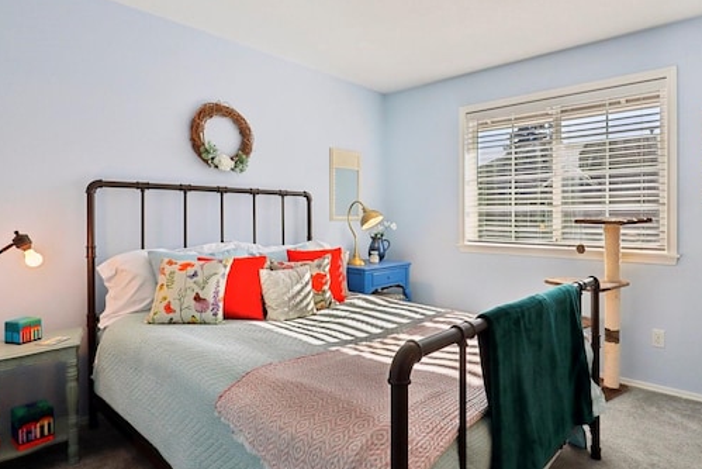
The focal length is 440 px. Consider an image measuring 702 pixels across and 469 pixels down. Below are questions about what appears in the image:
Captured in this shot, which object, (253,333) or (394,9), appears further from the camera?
(394,9)

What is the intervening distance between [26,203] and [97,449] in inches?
53.5

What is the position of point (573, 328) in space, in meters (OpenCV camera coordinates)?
(0.96, 0.40, 1.87)

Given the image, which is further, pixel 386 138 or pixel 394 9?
pixel 386 138

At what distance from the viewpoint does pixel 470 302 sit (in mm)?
3957

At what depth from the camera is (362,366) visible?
1.72 m

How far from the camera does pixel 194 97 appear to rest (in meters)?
3.12

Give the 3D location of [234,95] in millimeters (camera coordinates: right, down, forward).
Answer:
(-872, -1051, 3345)

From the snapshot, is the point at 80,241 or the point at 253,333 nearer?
the point at 253,333

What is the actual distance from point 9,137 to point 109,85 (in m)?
0.61

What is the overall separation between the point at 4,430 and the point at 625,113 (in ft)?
14.1

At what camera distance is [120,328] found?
2.36 meters

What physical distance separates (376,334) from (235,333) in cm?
69

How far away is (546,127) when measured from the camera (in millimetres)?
3491

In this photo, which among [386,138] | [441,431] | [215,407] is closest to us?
[441,431]

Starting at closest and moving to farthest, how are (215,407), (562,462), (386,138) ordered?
1. (215,407)
2. (562,462)
3. (386,138)

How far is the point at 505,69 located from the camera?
12.0ft

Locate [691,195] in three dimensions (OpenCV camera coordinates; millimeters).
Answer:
(2237, -259, 2785)

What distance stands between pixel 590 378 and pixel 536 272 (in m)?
1.68

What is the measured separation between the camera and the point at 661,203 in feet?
9.62

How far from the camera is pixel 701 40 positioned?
2.71 metres

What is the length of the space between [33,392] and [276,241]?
70.0 inches

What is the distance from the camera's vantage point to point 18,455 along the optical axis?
2.18 m
